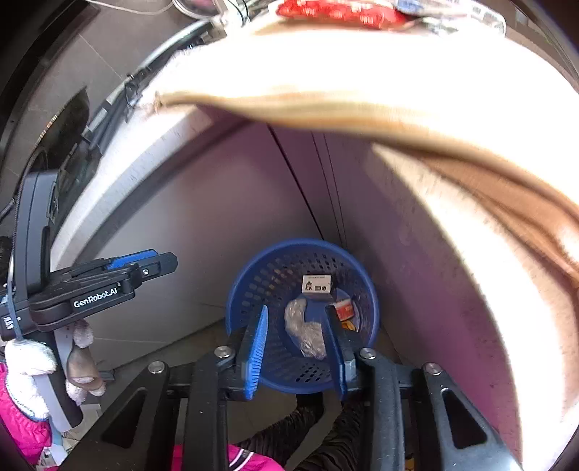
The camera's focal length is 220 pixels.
The range from the camera to the point at [421, 332] is 10.9 inches.
The Euclidean distance from the point at [404, 214] to the point at [411, 82] measures 2.8 inches.
From the lens, the point at [411, 82] is about 3.0 inches away.
The segment joining the point at [160, 157] and the point at [364, 274] has a length of 12.3 inches.
